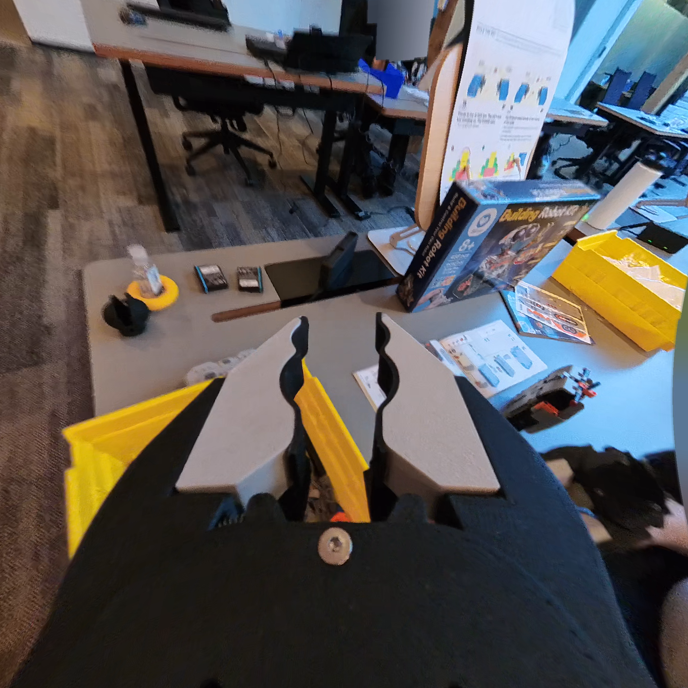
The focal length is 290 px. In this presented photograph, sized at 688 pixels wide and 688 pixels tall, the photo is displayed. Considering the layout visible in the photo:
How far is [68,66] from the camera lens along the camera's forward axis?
2614mm

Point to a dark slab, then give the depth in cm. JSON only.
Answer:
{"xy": [327, 275], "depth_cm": 51.5}

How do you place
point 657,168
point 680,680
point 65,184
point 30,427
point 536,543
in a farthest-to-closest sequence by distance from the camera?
point 65,184
point 30,427
point 657,168
point 680,680
point 536,543

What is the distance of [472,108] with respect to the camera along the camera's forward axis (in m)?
0.43

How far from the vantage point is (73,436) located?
0.24 meters

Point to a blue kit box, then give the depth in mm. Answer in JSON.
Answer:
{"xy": [499, 238], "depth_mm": 474}

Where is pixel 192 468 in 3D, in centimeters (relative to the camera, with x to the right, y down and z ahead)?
(-3.5, 2.9, 6.7)

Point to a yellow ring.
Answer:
[153, 294]

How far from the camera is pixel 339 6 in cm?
341.9

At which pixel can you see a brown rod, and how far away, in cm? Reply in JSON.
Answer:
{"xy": [245, 313], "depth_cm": 48.5}

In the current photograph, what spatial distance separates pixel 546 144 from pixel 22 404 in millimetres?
4120

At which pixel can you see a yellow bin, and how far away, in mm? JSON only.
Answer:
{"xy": [327, 417], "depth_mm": 305}

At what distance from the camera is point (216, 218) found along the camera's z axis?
175.2 cm

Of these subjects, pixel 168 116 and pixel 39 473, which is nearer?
pixel 39 473

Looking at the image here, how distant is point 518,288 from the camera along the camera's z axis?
0.69 m

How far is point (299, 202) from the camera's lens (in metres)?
2.08

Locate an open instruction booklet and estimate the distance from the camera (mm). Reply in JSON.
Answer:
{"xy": [488, 354], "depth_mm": 531}

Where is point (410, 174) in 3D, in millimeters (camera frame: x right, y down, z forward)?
(641, -1624, 2780)

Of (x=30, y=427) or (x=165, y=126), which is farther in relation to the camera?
(x=165, y=126)

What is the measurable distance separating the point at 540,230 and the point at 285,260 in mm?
465

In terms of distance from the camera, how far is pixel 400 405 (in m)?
0.08

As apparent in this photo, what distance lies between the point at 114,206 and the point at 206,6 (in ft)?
3.94

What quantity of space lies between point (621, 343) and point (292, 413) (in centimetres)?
85.2
